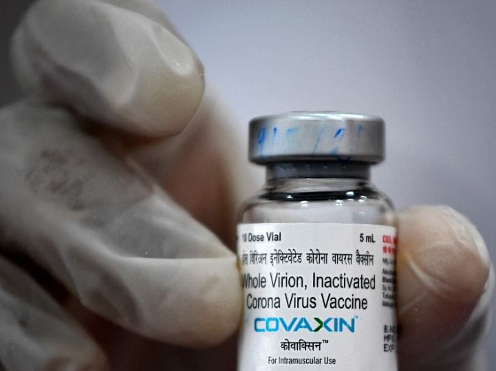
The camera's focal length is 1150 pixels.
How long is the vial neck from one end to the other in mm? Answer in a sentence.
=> In the real world, the longest dimension of the vial neck is about 16 mm.
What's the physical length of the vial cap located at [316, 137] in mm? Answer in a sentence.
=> The estimated length of the vial cap located at [316, 137] is 20 mm.
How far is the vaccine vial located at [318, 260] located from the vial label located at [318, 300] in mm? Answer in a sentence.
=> The distance from the vaccine vial located at [318, 260] to the vial label located at [318, 300] is 6 mm.
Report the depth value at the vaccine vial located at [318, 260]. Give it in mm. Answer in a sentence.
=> The vaccine vial located at [318, 260] has a depth from the camera of 168 mm.
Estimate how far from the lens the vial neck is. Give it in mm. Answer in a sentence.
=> In camera coordinates, the vial neck has a depth of 176 mm.
